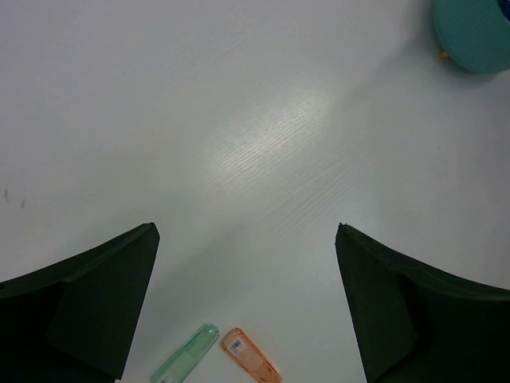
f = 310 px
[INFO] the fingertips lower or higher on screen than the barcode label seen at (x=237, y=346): Higher
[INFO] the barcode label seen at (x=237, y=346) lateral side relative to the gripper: Left
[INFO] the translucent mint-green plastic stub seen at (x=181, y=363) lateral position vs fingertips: Left: 75 millimetres
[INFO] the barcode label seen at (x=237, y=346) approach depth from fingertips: 7 millimetres
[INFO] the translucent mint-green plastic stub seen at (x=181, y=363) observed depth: 328 millimetres
